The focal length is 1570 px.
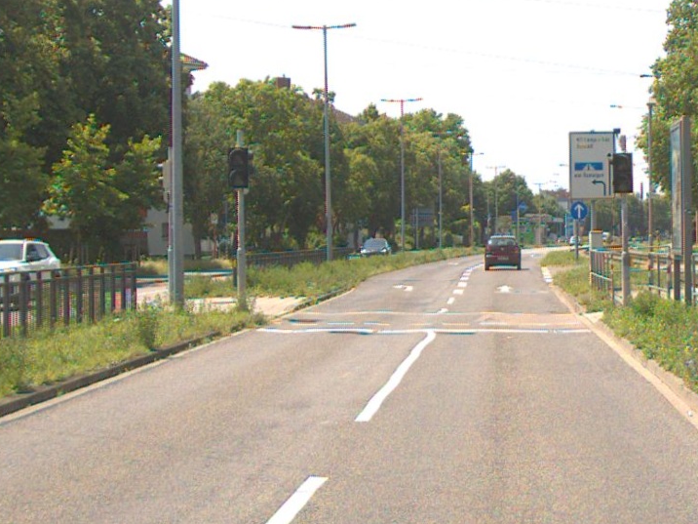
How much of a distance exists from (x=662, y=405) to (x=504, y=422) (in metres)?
1.77

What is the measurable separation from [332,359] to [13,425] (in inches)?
286

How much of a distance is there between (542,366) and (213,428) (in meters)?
6.52

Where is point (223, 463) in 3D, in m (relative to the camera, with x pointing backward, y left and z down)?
(-10.77, 0.83, 1.29)

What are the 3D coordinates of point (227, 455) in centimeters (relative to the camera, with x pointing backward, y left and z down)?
(-1113, 83, 128)

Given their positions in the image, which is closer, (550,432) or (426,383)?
(550,432)

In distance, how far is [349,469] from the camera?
34.0ft

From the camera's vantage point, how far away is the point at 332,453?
11.0m

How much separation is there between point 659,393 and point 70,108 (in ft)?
193

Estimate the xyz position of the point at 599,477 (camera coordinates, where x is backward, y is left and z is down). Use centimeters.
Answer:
(-980, -157, 129)

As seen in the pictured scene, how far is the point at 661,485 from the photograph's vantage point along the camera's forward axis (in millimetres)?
9406

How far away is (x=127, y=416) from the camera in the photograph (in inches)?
533

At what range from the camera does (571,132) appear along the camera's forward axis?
165 feet

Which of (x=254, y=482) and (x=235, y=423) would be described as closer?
(x=254, y=482)

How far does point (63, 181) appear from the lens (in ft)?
210

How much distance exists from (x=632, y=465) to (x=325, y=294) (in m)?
28.8

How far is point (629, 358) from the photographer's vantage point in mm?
19074

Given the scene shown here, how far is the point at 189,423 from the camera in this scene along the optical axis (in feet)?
42.1

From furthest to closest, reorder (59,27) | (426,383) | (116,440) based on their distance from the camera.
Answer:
1. (59,27)
2. (426,383)
3. (116,440)

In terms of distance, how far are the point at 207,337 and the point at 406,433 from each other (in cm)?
1117

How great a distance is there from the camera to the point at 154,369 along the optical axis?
18.4 meters

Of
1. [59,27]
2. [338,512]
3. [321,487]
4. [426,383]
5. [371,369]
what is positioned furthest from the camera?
[59,27]

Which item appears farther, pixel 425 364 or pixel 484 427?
pixel 425 364
